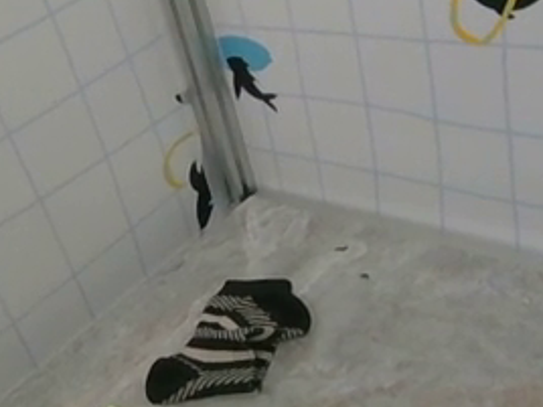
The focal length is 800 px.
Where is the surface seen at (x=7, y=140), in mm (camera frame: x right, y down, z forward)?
(-253, -60, 733)

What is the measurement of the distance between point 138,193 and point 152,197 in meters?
0.023

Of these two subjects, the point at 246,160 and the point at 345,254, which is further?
the point at 246,160

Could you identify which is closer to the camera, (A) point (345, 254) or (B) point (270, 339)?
(B) point (270, 339)

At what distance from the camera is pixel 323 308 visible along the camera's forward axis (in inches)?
28.95

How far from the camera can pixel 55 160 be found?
0.782 meters

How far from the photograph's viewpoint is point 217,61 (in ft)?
2.923

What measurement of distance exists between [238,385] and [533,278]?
269 millimetres

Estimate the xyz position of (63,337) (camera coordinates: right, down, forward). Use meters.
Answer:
(-0.224, 0.144, 0.833)

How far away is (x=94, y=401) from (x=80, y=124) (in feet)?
0.924

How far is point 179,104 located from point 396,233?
28.2 centimetres

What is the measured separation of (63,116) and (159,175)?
15.3cm

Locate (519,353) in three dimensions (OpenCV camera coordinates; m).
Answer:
(0.188, 0.115, 0.645)

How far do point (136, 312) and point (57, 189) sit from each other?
14.9cm

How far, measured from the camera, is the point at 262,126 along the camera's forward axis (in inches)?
35.87

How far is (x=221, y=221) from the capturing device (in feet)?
2.939

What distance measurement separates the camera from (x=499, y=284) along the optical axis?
715 millimetres

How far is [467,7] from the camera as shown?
67.5 cm

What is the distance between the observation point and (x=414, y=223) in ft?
2.687

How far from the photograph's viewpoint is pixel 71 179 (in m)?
0.803

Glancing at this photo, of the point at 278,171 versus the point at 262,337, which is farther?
the point at 278,171

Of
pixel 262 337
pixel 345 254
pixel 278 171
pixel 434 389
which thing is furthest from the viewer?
pixel 278 171

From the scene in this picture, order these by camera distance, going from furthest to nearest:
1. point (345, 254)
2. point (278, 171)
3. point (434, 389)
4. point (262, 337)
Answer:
point (278, 171), point (345, 254), point (262, 337), point (434, 389)
